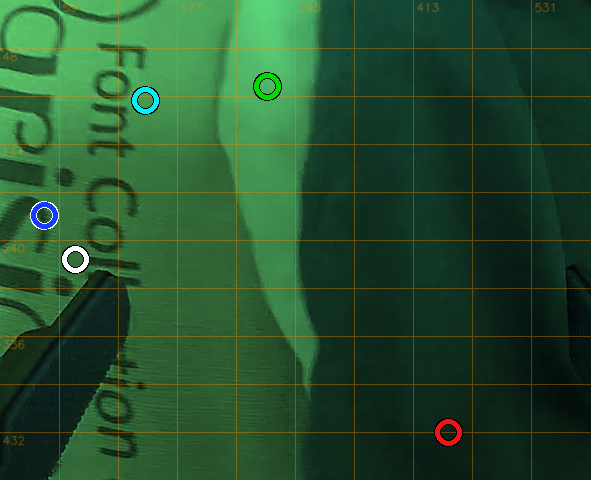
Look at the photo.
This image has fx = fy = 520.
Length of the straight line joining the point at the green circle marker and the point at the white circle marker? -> It's about 80mm.
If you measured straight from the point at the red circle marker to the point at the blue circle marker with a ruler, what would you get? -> 135mm
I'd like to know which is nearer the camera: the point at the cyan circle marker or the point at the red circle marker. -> The point at the red circle marker, by the look of it.
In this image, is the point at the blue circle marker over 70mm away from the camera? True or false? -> True.
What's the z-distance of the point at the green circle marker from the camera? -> Roughly 155mm.
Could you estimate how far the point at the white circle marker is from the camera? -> Looks like 153mm.
